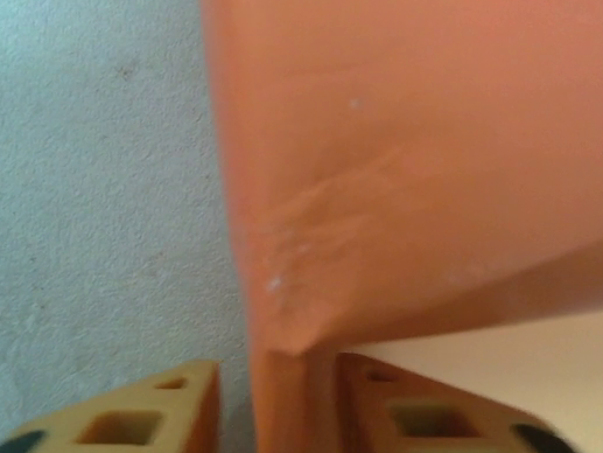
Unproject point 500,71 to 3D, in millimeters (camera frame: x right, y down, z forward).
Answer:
(49, -38, 113)

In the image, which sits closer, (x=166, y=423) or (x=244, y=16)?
(x=166, y=423)

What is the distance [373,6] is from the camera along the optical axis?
11.3cm

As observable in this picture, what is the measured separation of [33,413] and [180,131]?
0.071 m

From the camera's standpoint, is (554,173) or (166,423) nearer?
(166,423)

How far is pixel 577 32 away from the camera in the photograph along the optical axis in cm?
11.7

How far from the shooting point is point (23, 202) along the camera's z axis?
100 mm

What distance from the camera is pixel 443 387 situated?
78 millimetres

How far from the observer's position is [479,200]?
0.109 m

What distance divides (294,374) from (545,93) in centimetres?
9.0

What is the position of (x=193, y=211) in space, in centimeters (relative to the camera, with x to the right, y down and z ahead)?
(-2.5, -0.3, 10.5)

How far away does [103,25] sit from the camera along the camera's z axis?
4.22 inches

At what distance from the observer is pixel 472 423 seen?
0.068 meters

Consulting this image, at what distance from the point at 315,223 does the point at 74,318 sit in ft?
0.191

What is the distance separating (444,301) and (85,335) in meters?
0.082

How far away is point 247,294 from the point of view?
0.104 m

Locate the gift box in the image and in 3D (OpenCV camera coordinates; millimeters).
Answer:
(538, 366), at (55, 32, 109)
